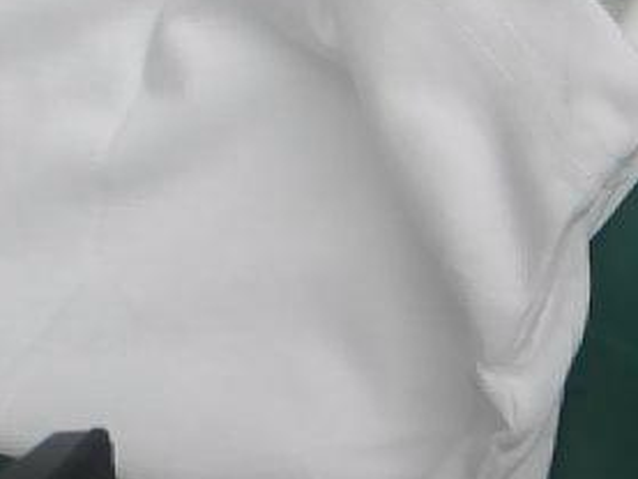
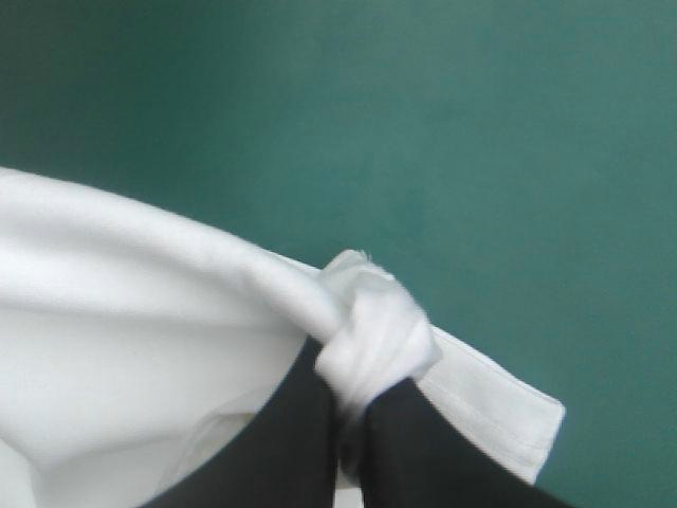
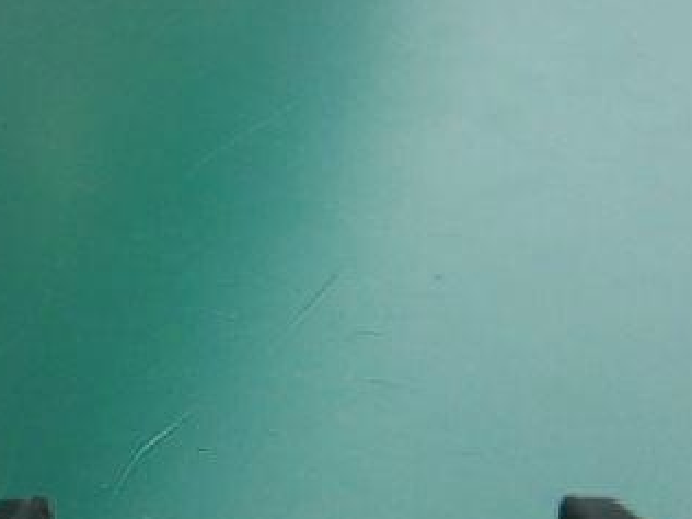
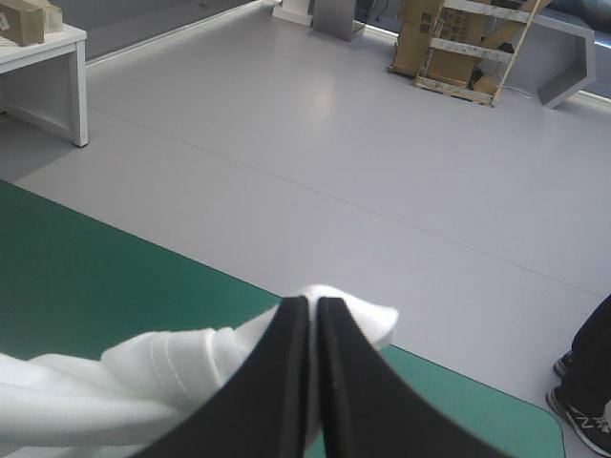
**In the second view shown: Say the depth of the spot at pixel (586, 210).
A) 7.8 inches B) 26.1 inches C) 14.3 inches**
A

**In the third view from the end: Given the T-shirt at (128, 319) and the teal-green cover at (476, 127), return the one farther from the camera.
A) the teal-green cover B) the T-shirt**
A

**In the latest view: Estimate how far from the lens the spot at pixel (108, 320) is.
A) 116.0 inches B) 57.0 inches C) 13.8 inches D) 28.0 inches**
D

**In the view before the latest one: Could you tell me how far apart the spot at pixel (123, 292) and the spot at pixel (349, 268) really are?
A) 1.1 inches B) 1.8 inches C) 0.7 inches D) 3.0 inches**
D

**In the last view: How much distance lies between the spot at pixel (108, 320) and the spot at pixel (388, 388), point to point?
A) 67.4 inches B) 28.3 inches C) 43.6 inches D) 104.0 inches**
B

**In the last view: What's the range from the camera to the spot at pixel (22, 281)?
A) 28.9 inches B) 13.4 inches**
A

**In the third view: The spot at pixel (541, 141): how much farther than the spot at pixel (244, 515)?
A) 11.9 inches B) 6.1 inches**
B

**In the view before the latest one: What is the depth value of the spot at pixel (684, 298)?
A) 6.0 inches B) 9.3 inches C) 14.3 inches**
C

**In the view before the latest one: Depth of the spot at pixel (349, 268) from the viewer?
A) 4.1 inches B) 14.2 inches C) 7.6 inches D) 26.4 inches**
B

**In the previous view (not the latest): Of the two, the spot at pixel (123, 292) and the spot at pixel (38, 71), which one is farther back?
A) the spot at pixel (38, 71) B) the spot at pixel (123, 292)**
A

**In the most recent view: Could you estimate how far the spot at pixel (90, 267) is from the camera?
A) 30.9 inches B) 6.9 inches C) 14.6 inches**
A

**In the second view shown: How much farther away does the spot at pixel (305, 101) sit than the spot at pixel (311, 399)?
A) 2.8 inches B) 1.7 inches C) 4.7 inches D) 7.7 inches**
C

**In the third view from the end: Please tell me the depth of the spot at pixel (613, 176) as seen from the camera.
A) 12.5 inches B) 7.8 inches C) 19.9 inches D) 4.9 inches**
B

